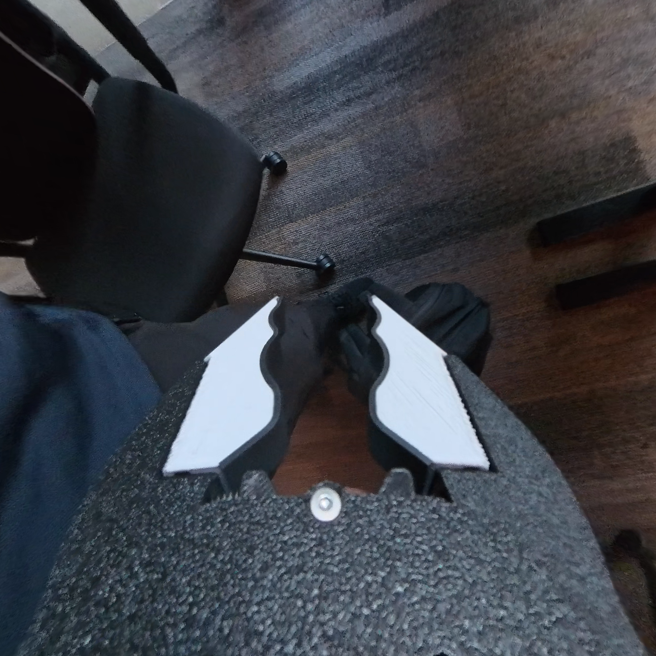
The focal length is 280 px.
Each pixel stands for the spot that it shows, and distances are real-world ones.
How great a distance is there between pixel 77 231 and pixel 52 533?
68.0cm

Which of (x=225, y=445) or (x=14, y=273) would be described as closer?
(x=225, y=445)

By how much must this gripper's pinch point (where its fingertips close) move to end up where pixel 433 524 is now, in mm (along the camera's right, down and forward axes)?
(19, 49, -104)

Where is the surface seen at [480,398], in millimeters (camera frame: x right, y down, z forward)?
(44, 20, 79)

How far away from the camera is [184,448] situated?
0.065 meters

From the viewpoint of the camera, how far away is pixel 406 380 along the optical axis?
0.085 m

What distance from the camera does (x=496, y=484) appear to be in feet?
0.193

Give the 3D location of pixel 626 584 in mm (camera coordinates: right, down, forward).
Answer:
(820, 703, 756)

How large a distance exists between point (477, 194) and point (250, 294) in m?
0.802

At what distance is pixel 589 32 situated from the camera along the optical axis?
0.744 m

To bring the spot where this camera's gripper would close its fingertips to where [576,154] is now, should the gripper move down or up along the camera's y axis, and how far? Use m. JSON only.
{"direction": "up", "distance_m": 0.464}

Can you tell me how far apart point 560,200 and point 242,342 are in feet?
3.354

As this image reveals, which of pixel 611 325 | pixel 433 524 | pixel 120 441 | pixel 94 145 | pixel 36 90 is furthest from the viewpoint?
pixel 611 325

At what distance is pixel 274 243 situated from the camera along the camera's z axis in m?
0.977

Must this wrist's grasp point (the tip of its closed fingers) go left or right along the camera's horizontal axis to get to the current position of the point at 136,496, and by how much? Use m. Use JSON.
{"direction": "left", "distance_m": 0.038}

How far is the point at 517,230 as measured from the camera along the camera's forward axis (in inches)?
31.43

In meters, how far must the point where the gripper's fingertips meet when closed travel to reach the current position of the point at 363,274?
0.779

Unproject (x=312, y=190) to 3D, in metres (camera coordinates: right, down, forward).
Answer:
(-0.054, -0.469, 0.940)

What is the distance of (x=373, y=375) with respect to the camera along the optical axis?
484 millimetres

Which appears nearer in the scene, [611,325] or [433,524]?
[433,524]

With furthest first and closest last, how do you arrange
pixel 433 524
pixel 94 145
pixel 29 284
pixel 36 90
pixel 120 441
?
pixel 29 284 → pixel 94 145 → pixel 36 90 → pixel 120 441 → pixel 433 524

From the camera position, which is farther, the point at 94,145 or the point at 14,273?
the point at 14,273

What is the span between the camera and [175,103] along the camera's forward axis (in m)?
0.514

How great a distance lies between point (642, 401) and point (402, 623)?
109.7 cm

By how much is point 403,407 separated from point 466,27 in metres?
1.235

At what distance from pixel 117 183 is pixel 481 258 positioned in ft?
3.066

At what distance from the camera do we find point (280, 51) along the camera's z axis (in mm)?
951
